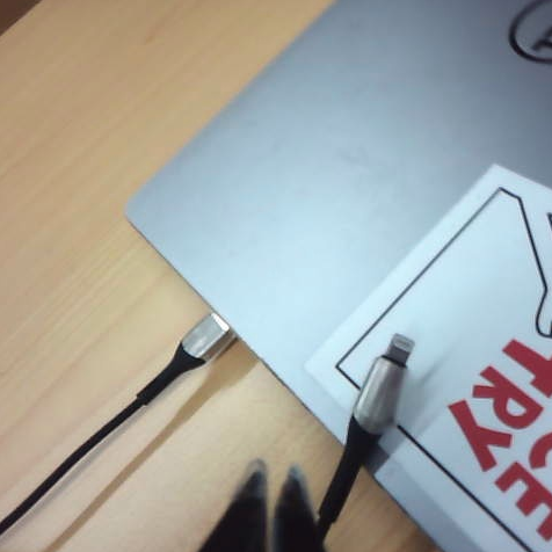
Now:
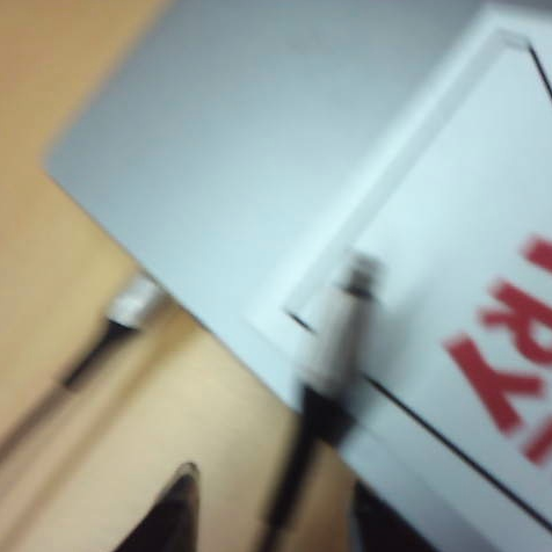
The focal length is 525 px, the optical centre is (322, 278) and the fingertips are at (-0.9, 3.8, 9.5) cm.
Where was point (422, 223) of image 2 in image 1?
[438, 316]
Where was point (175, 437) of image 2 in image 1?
[227, 450]
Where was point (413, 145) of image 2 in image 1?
[434, 257]
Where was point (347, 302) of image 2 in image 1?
[391, 369]
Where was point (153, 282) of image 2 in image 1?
[221, 325]
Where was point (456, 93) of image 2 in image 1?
[467, 225]
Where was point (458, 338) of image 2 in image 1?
[459, 403]
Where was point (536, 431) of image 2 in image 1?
[505, 471]
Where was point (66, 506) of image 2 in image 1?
[132, 497]
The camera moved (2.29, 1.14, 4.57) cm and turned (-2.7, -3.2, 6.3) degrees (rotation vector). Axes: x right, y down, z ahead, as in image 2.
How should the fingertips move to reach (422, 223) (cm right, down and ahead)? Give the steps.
Match in image 1: (438, 316)
Lens distortion: small
With the camera's turn undone = (438, 316) rotated by (2.7, 3.2, -6.3) degrees = (471, 277)
Shift in y = 277 − 223 = 54 px
Pixels from centre = 277 − 278 = -1 px
Depth = (focal length × move down − pixels from centre × move ahead) ÷ shift = (525 × 1.14 − (-1) × 4.57) ÷ 54 = (598.5 − (-4.57)) ÷ 54 = 603.07 ÷ 54 = 11.2 cm
Right of the camera = (x − centre x) × depth ÷ focal length = (422 − 322) × 11.2 ÷ 525 = 2.1 cm
Down from the camera = (y − centre y) × depth ÷ focal length = (223 − 278) × 11.2 ÷ 525 = -1.2 cm
From the fingertips = (right, down, depth) − fingertips = (2.1, -1.2, 11.2) − (-0.9, 3.8, 9.5) = (3.0, -5.0, 1.7) cm
Would the fingertips close on that exact spot? no
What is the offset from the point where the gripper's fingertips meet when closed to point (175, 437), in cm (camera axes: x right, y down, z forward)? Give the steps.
Match in image 1: (227, 450)
Lens distortion: small
With the camera's turn undone = (227, 450) rotated by (2.7, 3.2, -6.3) degrees = (276, 429)
Shift in x = 276 − 175 = 101 px
Pixels from centre = 276 − 322 = -46 px
Depth = (focal length × move right − pixels from centre × move ahead) ÷ shift = (525 × 2.29 − (-46) × 4.57) ÷ 101 = (1202.25 − (-210.22)) ÷ 101 = 1412.47 ÷ 101 = 14.0 cm
Right of the camera = (x − centre x) × depth ÷ focal length = (175 − 322) × 14.0 ÷ 525 = -3.9 cm
Down from the camera = (y − centre y) × depth ÷ focal length = (437 − 278) × 14.0 ÷ 525 = 4.2 cm
From the fingertips = (right, down, depth) − fingertips = (-3.9, 4.2, 14.0) − (-0.9, 3.8, 9.5) = (-3.0, 0.4, 4.5) cm
Would the fingertips close on that exact spot? no
